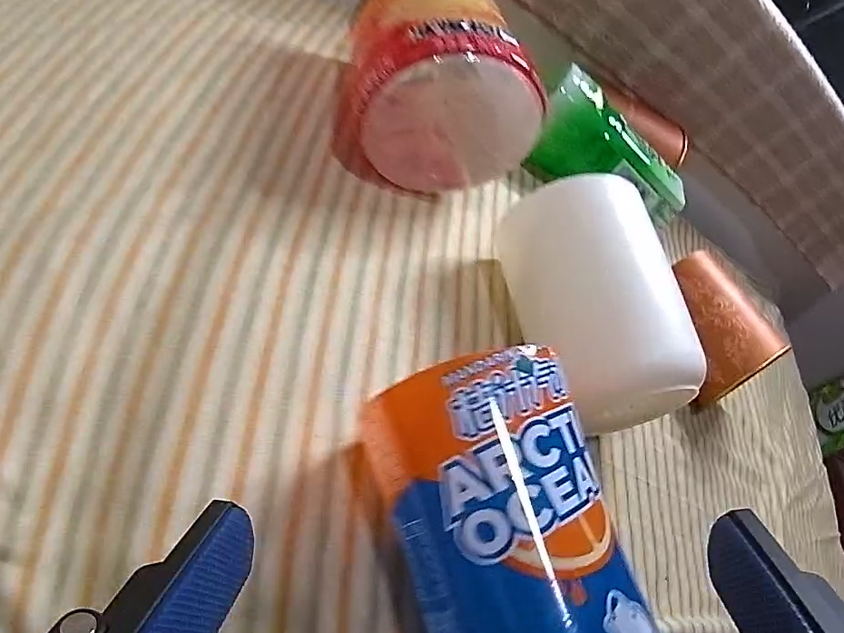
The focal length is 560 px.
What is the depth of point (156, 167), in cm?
17.3
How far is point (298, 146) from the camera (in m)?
0.22
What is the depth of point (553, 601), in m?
0.12
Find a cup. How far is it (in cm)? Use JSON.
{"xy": [586, 268], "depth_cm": 21.6}
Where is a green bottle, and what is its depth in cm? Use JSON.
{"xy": [586, 137], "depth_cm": 31.0}
